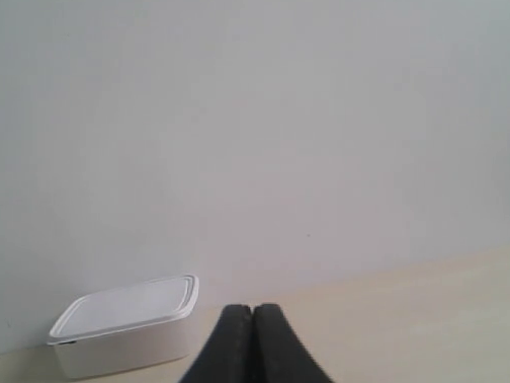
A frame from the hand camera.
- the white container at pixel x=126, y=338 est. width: 18.6 cm.
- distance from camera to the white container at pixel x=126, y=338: 62.5 cm.
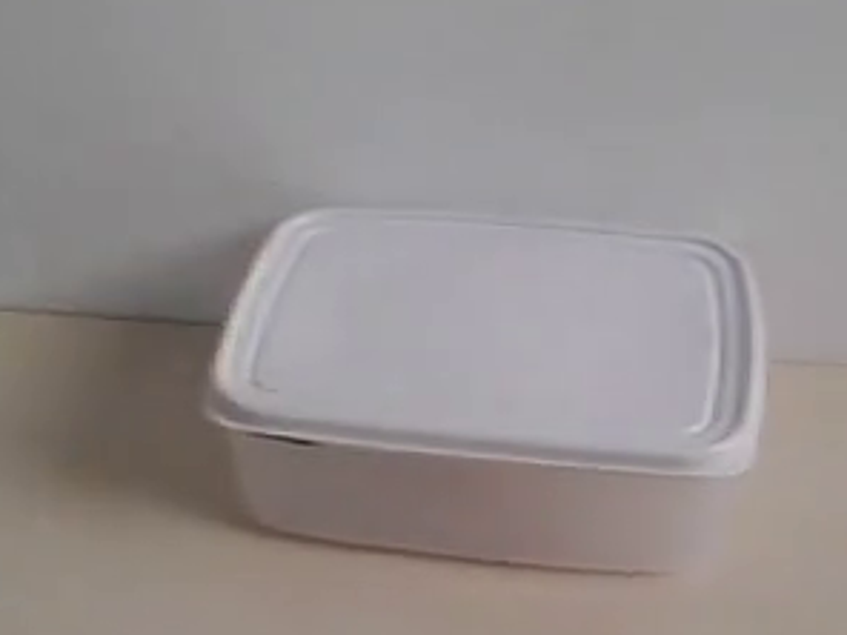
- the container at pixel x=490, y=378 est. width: 19.4 cm.
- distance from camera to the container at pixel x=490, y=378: 49.4 cm.
